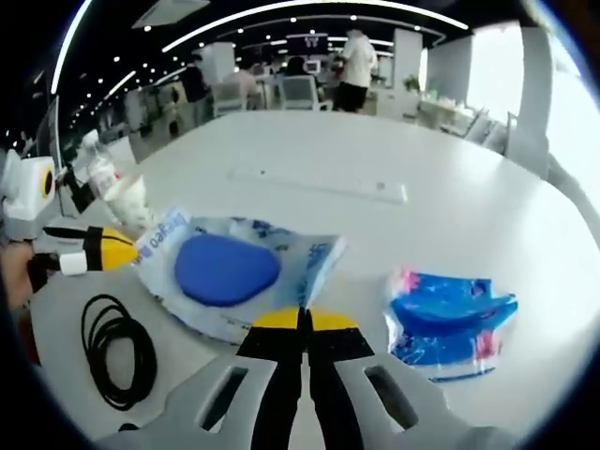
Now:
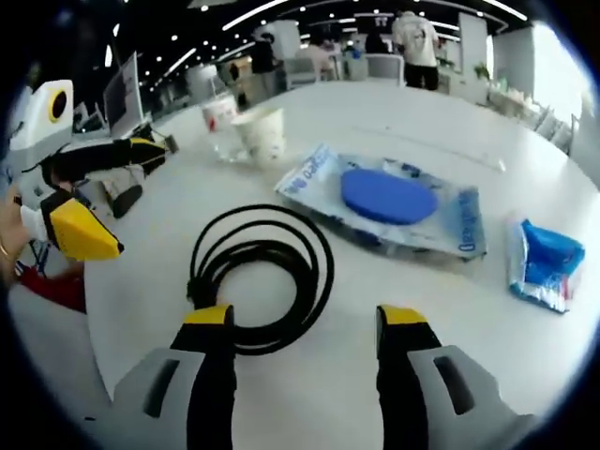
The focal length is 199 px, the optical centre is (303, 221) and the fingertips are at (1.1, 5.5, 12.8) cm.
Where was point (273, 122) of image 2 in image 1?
[134, 194]
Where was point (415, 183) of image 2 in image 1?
[260, 245]
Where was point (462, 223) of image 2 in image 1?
[297, 298]
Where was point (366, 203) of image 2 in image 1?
[189, 281]
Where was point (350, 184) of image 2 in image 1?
[184, 257]
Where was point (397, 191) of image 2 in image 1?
[232, 260]
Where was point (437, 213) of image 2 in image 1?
[276, 284]
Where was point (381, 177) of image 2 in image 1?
[221, 243]
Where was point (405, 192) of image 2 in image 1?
[241, 260]
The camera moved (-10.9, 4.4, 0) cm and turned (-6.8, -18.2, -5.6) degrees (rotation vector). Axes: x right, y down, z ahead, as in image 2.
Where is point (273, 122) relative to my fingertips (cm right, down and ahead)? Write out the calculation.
In image 1: (134, 194)
Lens distortion: too large to triangulate
Depth ~ 22.7 cm
Right of the camera ~ -3.8 cm
Down from the camera ~ -12.5 cm
From the fingertips = (right, down, depth) - fingertips = (-3.8, -12.5, 22.7) - (1.1, 5.5, 12.8) = (-4.9, -18.0, 9.9) cm
If I closed now, would that point be between the fingertips? no
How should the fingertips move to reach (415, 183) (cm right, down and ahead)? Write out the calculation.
In image 1: (260, 245)
Lens distortion: too large to triangulate
Depth ~ 19.1 cm
Right of the camera ~ 12.3 cm
Down from the camera ~ -4.2 cm
From the fingertips = (right, down, depth) - fingertips = (12.3, -4.2, 19.1) - (1.1, 5.5, 12.8) = (11.2, -9.7, 6.3) cm
If I closed now, would that point be between the fingertips? no
